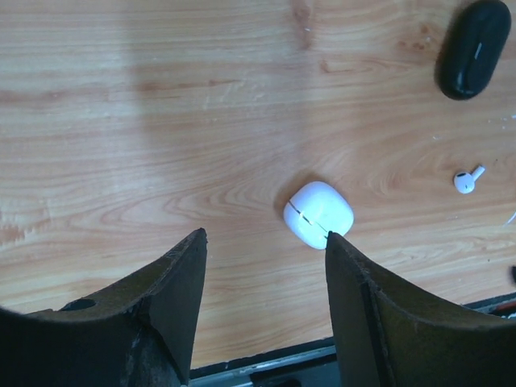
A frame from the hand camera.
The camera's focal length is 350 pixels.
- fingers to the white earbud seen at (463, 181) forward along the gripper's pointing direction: 0.121m
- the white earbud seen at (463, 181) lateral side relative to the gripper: right
